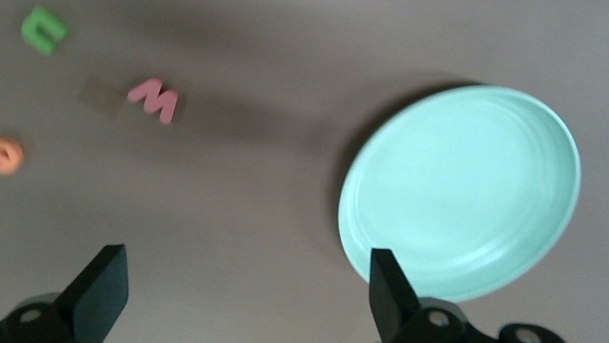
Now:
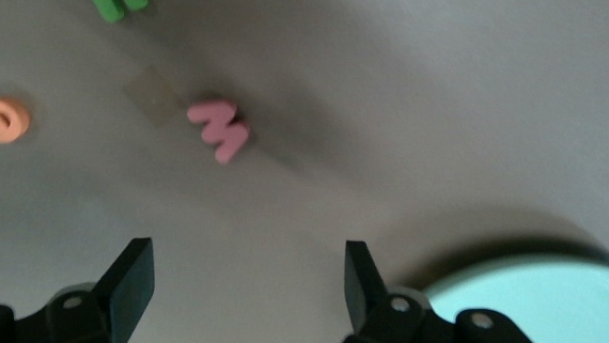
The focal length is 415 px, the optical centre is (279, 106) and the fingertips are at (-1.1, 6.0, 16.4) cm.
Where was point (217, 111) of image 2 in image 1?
[148, 87]
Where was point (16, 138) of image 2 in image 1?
[18, 165]
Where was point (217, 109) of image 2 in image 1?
[148, 86]
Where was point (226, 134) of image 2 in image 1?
[161, 101]
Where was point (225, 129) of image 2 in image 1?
[159, 97]
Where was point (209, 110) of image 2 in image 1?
[142, 88]
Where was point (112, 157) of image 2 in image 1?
[91, 153]
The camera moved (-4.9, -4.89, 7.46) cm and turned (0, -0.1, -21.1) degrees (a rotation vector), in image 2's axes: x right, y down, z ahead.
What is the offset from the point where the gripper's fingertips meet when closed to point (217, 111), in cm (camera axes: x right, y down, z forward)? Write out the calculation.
Same point in image 1: (148, 87)
Lens distortion: small
Without the rotation = (148, 87) rotated by (0, 0.1, 21.1) degrees = (164, 41)
Disparity in y = 41 - 111 = -70 px
Pixels from centre = 41 - 106 = -65 px
Depth = (focal length * move down - pixels from centre * move ahead) / disparity = (415 * (-4.89) - (-65) * 7.46) / (-70) = (-2029.35 - (-484.9)) / (-70) = -1544.45 / (-70) = 22.1 cm
Right of the camera = (x - centre x) * depth / focal length = (217 - 279) * 22.1 / 415 = -3.3 cm
Down from the camera = (y - centre y) * depth / focal length = (111 - 106) * 22.1 / 415 = 0.3 cm
From the fingertips = (right, down, depth) - fingertips = (-3.3, 0.3, 22.1) - (-1.1, 6.0, 16.4) = (-2.2, -5.7, 5.7) cm
Between the fingers? no
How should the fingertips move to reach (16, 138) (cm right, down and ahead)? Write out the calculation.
Same point in image 1: (18, 165)
Lens distortion: small
Without the rotation = (18, 165) rotated by (0, 0.1, 21.1) degrees = (15, 67)
Disparity in y = 67 - 138 = -71 px
Pixels from centre = 67 - 106 = -39 px
Depth = (focal length * move down - pixels from centre * move ahead) / disparity = (415 * (-4.89) - (-39) * 7.46) / (-71) = (-2029.35 - (-290.94)) / (-71) = -1738.41 / (-71) = 24.5 cm
Right of the camera: about -15.7 cm
Down from the camera: about 1.9 cm
From the fingertips = (right, down, depth) - fingertips = (-15.7, 1.9, 24.5) - (-1.1, 6.0, 16.4) = (-14.6, -4.1, 8.1) cm
Between the fingers? no
